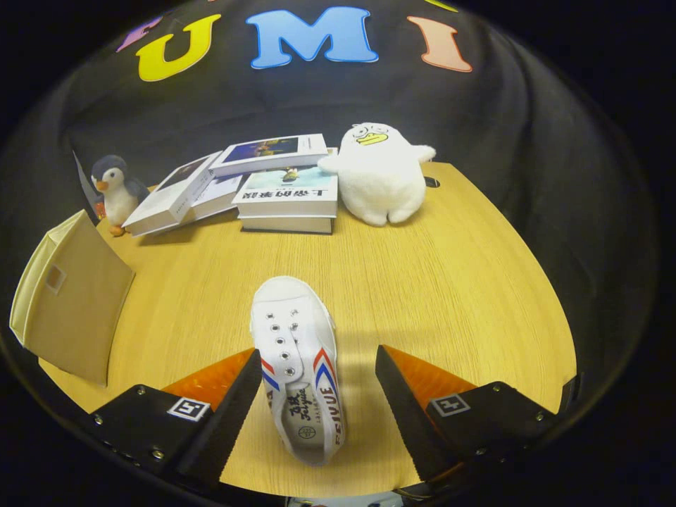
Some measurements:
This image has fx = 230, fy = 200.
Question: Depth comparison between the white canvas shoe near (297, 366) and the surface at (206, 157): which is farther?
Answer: the surface at (206, 157)

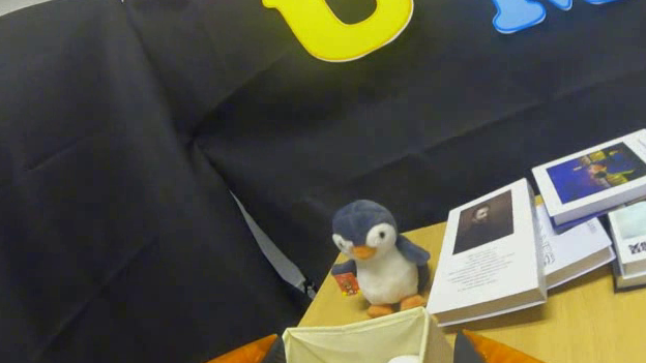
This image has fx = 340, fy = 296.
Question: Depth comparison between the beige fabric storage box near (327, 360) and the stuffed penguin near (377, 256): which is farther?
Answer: the stuffed penguin

